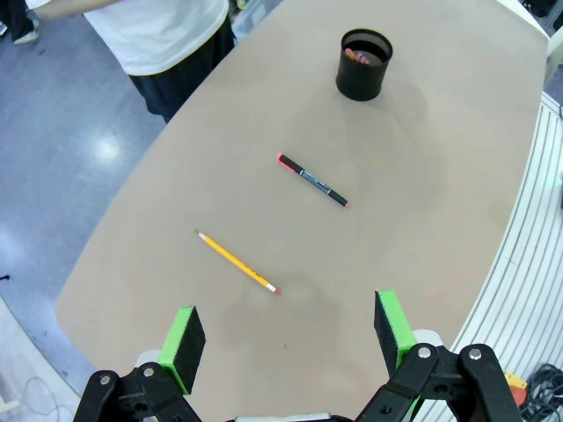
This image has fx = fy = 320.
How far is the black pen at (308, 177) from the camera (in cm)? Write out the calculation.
Real size: about 13.6 cm
Edges: (277, 155), (348, 205)
Apparent size = sqrt((348 - 277)^2 + (205 - 155)^2) = 87 px
Depth = focal length * real size / apparent size = 320 * 13.6 / 87 = 50.0 cm
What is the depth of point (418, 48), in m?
0.540
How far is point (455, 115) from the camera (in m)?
0.504
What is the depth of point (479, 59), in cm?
52.9
